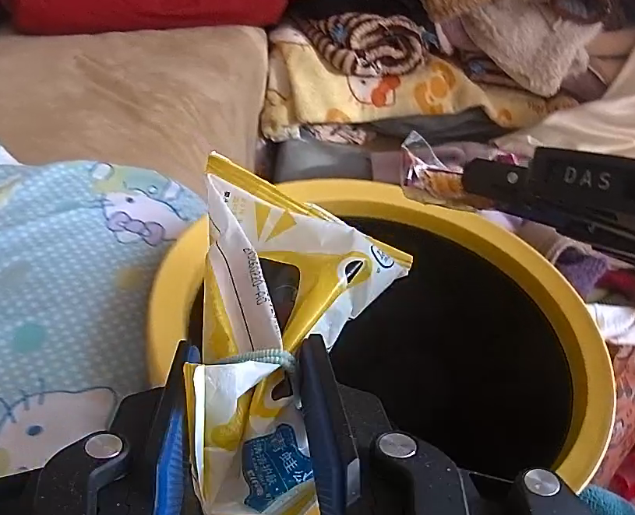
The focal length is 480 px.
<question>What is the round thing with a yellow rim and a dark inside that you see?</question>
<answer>An open bin</answer>
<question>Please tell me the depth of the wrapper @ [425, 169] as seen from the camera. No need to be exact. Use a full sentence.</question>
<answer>The camera sees the wrapper @ [425, 169] at a depth of 243mm.</answer>
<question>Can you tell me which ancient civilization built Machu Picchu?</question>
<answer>The Inca</answer>
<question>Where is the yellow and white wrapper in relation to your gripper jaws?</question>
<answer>The yellow and white wrapper is between your gripper jaws.</answer>
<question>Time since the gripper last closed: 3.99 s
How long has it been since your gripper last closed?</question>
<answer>It has been 3.99 s since the gripper last closed.</answer>
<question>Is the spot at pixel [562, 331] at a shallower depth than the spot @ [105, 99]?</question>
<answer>yes</answer>
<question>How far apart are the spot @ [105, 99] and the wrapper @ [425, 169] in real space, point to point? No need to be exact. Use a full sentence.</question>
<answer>The distance separating the spot @ [105, 99] and the wrapper @ [425, 169] is roughly 398mm.</answer>
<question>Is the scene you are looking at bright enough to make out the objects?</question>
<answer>Yes, it's well lit.</answer>
